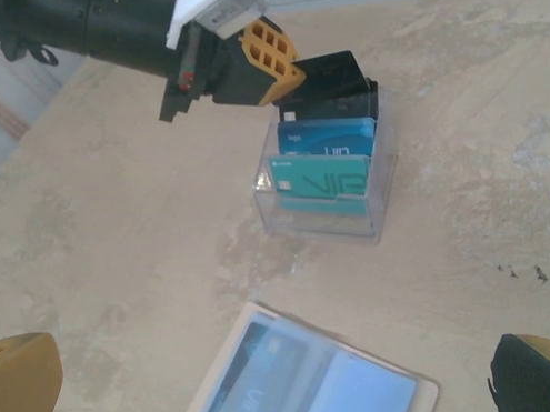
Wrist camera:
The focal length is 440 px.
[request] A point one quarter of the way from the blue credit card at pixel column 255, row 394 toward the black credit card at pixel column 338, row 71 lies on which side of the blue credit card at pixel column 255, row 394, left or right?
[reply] Right.
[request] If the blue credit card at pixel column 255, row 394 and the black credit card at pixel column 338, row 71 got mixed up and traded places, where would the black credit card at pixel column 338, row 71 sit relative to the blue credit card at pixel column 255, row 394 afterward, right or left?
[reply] Left.
